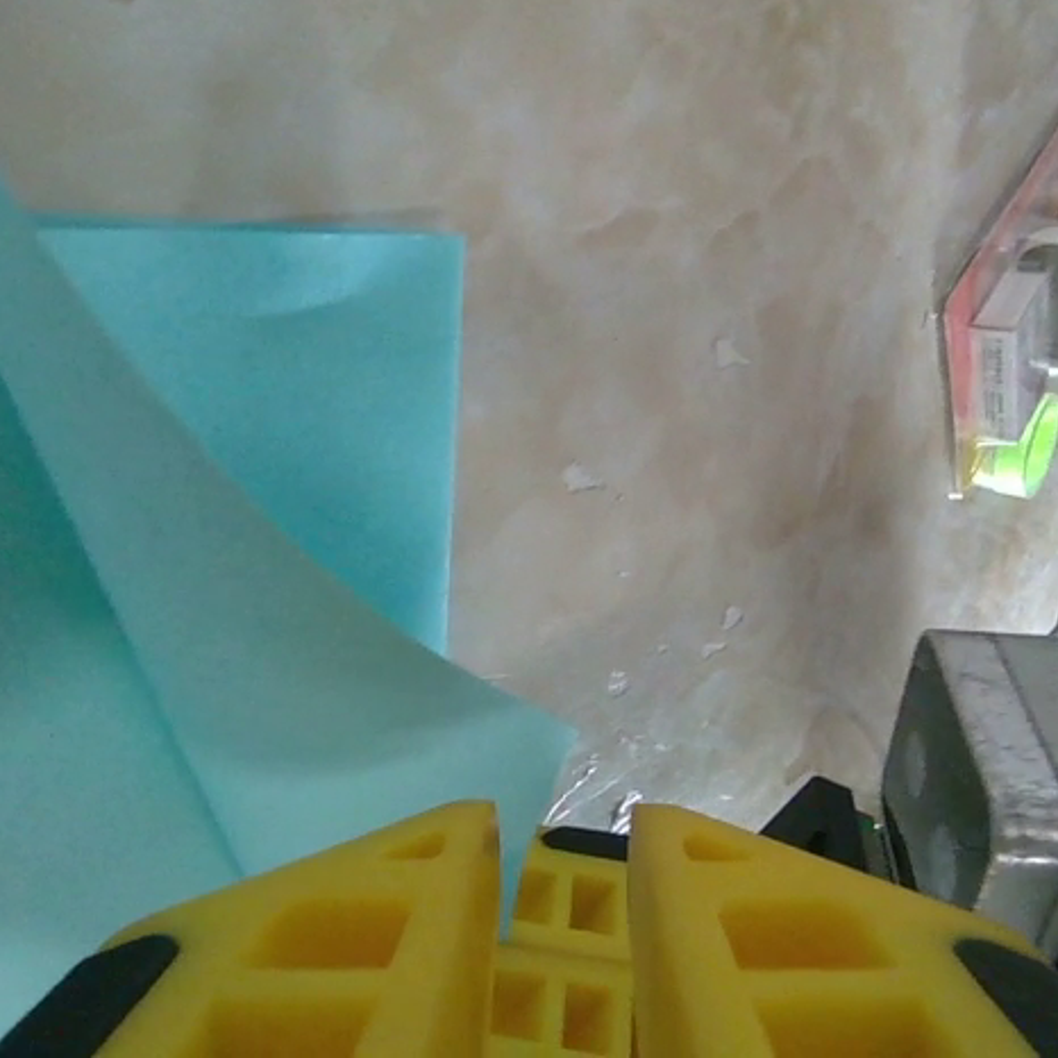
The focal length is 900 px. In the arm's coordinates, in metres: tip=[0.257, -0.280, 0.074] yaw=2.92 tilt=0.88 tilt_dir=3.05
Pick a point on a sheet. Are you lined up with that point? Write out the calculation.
Sheet: at (121, 652)
Where the gripper would land if lowered straight down: (303, 694)
Offset right in the picture ≈ -0.018 m
Offset up in the picture ≈ 0.010 m
Picture right, in the arm's axes = (cos(yaw), sin(yaw)) = (cos(2.92), sin(2.92)) = (-0.976, 0.220)
Picture up, in the arm's axes = (-sin(yaw), cos(yaw)) = (-0.220, -0.976)
Move = offset right × picture right + offset up × picture up = -0.018 × (-0.976, 0.220) + 0.010 × (-0.220, -0.976) = (0.015, -0.014) m
Goal = tip + move = (0.257, -0.280) + (0.015, -0.014) = (0.272, -0.294) m
Distance to move = √(0.015² + (-0.014)²) = 0.021 m
Lined up (within 0.02 m)? 0.021 ≥ 0.02, so no
